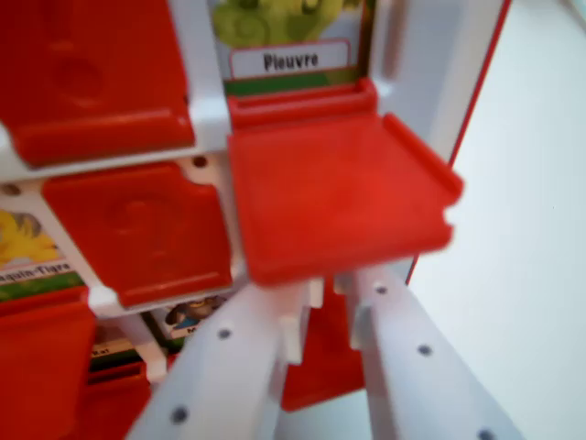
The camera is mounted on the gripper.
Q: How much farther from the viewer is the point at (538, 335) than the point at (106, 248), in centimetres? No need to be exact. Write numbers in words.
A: eight centimetres
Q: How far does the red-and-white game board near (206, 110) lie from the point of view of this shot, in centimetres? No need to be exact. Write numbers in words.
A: five centimetres
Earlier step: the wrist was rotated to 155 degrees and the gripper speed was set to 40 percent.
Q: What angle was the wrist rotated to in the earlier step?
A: 155 degrees
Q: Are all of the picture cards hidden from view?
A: No, some are visible.
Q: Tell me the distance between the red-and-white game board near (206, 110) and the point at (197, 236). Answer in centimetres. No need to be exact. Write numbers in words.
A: three centimetres
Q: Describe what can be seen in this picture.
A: A close-up shows a game board with red plastic flaps in a white frame, with some illustrated cards showing. The white fingers of a gripper reach in from the bottom, close to one of the flaps. A plain white surface lies to the right.
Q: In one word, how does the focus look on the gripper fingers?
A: Blurry
